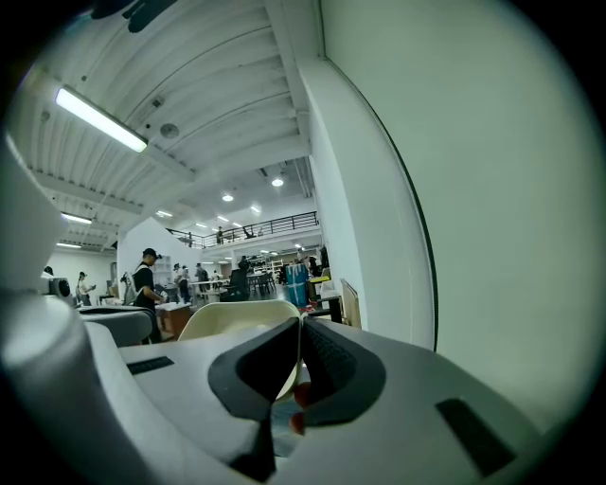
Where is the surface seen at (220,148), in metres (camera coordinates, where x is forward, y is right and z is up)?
(1.665, -1.205, 1.372)

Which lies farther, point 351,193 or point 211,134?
point 211,134

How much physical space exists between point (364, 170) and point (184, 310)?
262.1 centimetres

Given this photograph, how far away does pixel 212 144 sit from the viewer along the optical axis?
155.1 centimetres

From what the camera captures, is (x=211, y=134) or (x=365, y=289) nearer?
(x=365, y=289)

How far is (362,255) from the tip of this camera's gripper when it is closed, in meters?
0.352

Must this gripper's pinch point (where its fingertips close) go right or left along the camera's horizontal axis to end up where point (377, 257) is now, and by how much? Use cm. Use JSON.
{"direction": "right", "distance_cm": 23.1}

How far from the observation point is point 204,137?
1.400m

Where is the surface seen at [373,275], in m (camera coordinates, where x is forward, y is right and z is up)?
(0.393, 0.210, -0.098)

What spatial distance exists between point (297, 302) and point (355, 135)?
3.059 metres

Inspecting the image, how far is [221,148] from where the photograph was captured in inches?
65.68

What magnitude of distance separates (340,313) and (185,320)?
2294 millimetres

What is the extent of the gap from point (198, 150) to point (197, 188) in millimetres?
709

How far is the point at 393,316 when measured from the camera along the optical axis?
0.368m

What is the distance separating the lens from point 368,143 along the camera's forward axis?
450 mm

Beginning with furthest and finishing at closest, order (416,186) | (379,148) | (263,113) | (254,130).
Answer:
(254,130) > (263,113) > (379,148) > (416,186)

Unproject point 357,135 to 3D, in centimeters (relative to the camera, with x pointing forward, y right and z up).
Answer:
(46.1, 21.4, 42.0)

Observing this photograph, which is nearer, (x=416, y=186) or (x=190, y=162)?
(x=416, y=186)

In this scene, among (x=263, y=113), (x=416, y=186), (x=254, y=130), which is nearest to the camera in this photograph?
(x=416, y=186)

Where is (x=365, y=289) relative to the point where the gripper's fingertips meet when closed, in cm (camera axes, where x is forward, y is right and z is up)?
(28.5, 19.4, -8.7)

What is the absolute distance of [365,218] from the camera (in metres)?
0.419

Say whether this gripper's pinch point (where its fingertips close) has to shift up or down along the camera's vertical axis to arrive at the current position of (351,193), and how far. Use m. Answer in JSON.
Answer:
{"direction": "up", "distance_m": 0.212}

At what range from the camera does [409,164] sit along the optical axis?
369 mm

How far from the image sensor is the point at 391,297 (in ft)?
1.236

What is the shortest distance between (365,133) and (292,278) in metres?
2.916

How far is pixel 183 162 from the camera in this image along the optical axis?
164.1 cm
